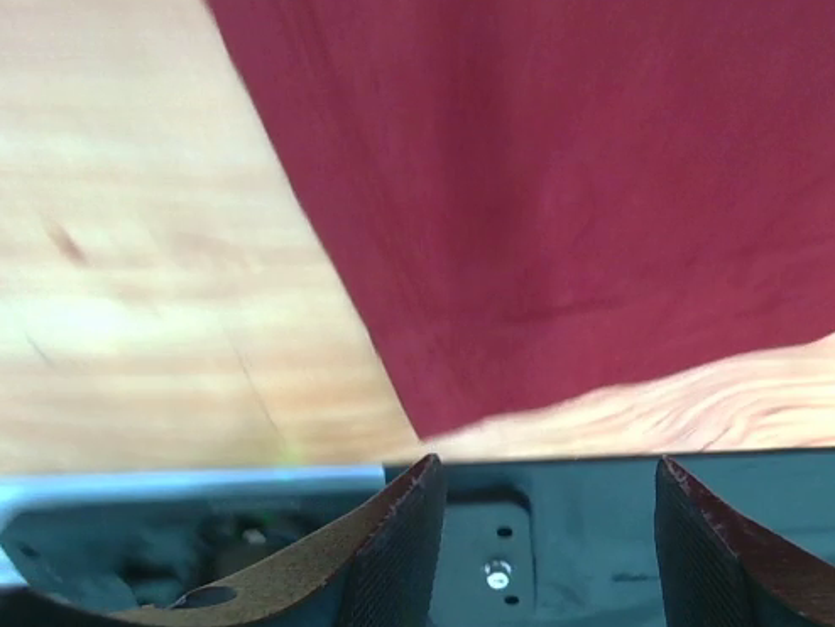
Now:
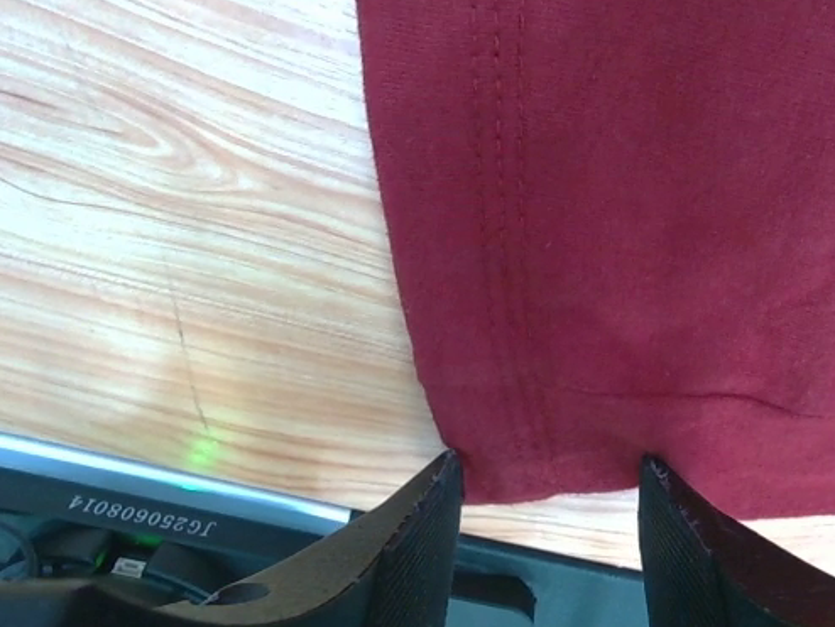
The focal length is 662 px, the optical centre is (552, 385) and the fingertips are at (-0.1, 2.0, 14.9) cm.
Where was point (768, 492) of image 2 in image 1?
[639, 365]
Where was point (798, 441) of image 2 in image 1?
[636, 323]
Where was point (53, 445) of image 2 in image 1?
[193, 472]
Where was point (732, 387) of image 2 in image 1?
[570, 300]
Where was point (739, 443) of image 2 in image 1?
[599, 337]
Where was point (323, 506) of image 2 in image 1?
[367, 466]
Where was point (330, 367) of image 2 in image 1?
[337, 367]
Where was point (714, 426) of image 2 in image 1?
[575, 330]
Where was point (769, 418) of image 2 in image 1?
[607, 313]
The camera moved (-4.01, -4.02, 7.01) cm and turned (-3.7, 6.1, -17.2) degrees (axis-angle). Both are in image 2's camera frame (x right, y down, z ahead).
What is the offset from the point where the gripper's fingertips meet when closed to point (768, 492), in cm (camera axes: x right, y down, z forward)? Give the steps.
Match in image 1: (639, 365)
Lens distortion: small
Without the rotation = (639, 365) rotated by (3.7, -6.1, 17.2) degrees = (578, 339)
Disparity in x = 578 − 768 = -190 px
Pixels from centre = 578 − 552 = 26 px
Depth = (focal length × move right − pixels from centre × move ahead) / disparity = (662 × (-4.01) − 26 × 7.01) / (-190) = (-2654.62 − 182.26) / (-190) = -2836.88 / (-190) = 14.9 cm
Right of the camera = (x − centre x) × depth / focal length = (768 − 552) × 14.9 / 662 = 4.9 cm
Down from the camera = (y − centre y) × depth / focal length = (492 − 385) × 14.9 / 662 = 2.4 cm
Offset = (right, down, depth) − fingertips = (4.9, 2.4, 14.9) − (-0.1, 2.0, 14.9) = (5.0, 0.4, 0.0) cm
If I closed now, would that point be between the fingertips? no
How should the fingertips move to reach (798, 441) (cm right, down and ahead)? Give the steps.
Match in image 1: (636, 323)
Lens distortion: small
Without the rotation = (636, 323) rotated by (3.7, -6.1, 17.2) degrees = (587, 298)
Disparity in x = 587 − 798 = -211 px
Pixels from centre = 587 − 552 = 35 px
Depth = (focal length × move right − pixels from centre × move ahead) / disparity = (662 × (-4.01) − 35 × 7.01) / (-211) = (-2654.62 − 245.35) / (-211) = -2899.97 / (-211) = 13.7 cm
Right of the camera = (x − centre x) × depth / focal length = (798 − 552) × 13.7 / 662 = 5.1 cm
Down from the camera = (y − centre y) × depth / focal length = (441 − 385) × 13.7 / 662 = 1.2 cm
Offset = (right, down, depth) − fingertips = (5.1, 1.2, 13.7) − (-0.1, 2.0, 14.9) = (5.2, -0.8, -1.2) cm
If I closed now, would that point be between the fingertips? no
